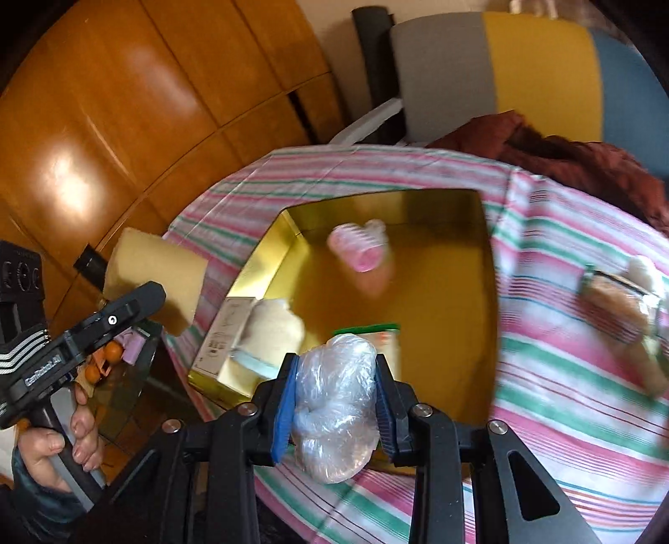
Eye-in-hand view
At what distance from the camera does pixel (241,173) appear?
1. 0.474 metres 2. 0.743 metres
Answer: 2
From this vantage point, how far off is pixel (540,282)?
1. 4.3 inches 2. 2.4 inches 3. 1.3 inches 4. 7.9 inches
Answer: 4
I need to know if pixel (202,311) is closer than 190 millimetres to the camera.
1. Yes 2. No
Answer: 2
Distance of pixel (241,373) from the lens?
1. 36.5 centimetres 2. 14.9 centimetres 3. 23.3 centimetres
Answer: 3
